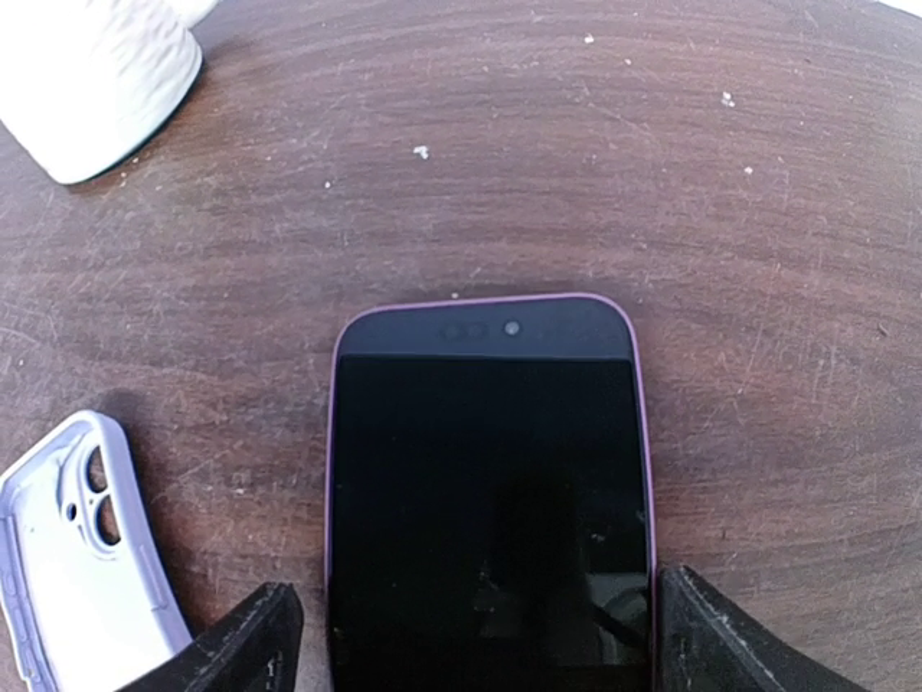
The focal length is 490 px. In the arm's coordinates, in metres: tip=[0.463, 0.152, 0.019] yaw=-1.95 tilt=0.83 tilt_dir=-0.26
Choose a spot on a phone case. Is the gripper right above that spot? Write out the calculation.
Phone case: at (91, 611)
Where the gripper would land: (476, 604)
Offset right in the image: about -0.116 m
Offset up in the image: about -0.018 m
Image right, in the arm's axes = (cos(yaw), sin(yaw)) = (cos(-1.95), sin(-1.95)) = (-0.370, -0.929)
Image up, in the arm's axes = (-sin(yaw), cos(yaw)) = (0.929, -0.370)
Move = offset right * image right + offset up * image up = -0.116 * (-0.370, -0.929) + (-0.018) * (0.929, -0.370) = (0.026, 0.114) m
Goal = tip + move = (0.463, 0.152) + (0.026, 0.114) = (0.489, 0.266) m
Length of the move = sqrt(0.026^2 + 0.114^2) = 0.117 m
Lined up (within 0.02 m)? 0.117 >= 0.02, so no
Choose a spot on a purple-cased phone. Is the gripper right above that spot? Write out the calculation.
Purple-cased phone: at (552, 299)
Where the gripper would land: (476, 604)
Offset right in the image: about 0.020 m
Offset up in the image: about 0.068 m
Image right, in the arm's axes = (cos(yaw), sin(yaw)) = (cos(-1.95), sin(-1.95)) = (-0.370, -0.929)
Image up, in the arm's axes = (-sin(yaw), cos(yaw)) = (0.929, -0.370)
Move = offset right * image right + offset up * image up = 0.020 * (-0.370, -0.929) + 0.068 * (0.929, -0.370) = (0.056, -0.044) m
Goal = tip + move = (0.463, 0.152) + (0.056, -0.044) = (0.519, 0.108) m
Length of the move = sqrt(0.056^2 + (-0.044)^2) = 0.071 m
Lined up (within 0.02 m)? 0.071 >= 0.02, so no
